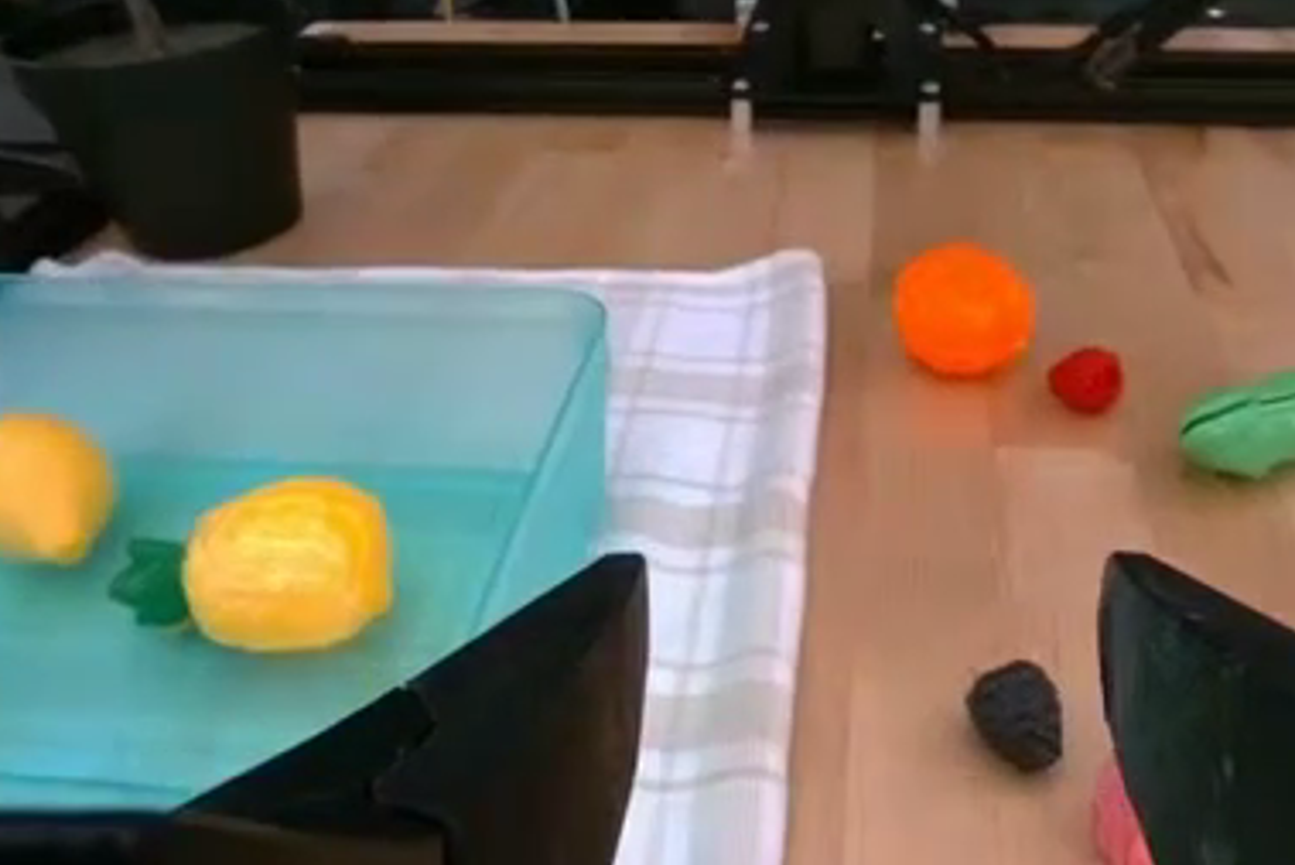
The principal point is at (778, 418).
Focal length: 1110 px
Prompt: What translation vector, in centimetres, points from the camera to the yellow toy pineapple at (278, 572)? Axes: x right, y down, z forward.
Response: (-13.0, 4.0, 28.5)

